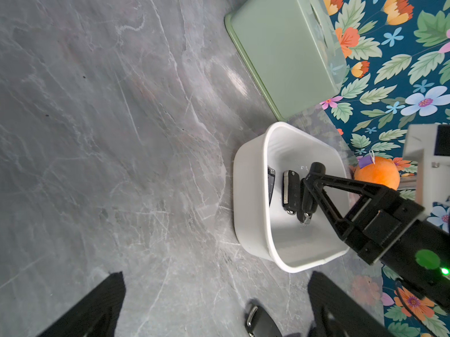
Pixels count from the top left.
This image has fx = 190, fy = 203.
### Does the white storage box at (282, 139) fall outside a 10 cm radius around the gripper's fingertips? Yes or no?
yes

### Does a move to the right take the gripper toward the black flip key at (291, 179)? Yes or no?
yes

